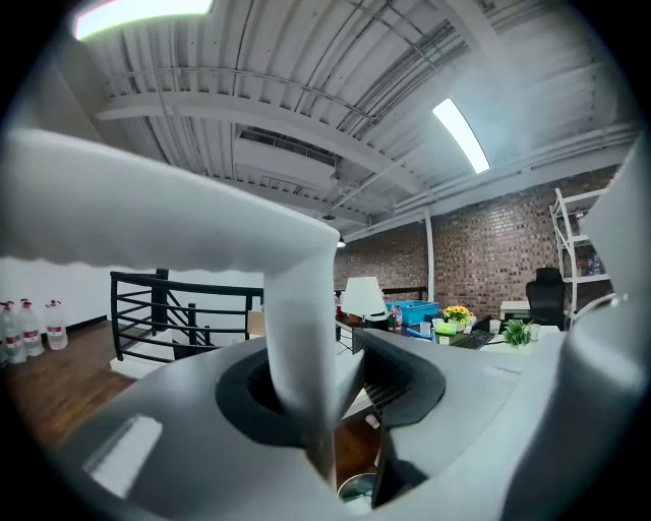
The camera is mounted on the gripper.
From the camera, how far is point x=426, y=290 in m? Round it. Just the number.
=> 2.6
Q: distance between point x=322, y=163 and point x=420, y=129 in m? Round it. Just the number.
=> 1.4
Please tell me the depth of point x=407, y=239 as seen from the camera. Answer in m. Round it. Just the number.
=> 3.2
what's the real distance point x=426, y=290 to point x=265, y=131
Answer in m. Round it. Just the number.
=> 3.8
